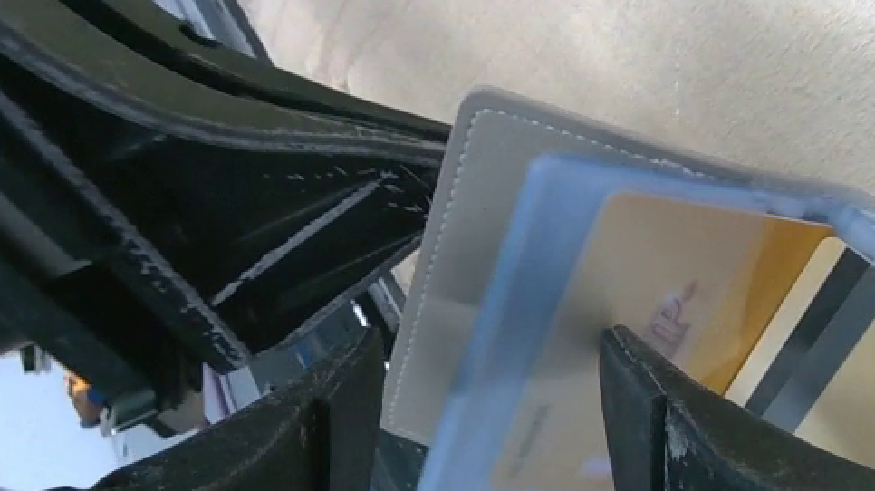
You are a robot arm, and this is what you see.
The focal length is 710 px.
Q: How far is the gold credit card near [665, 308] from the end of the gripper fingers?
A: 3.8 centimeters in a straight line.
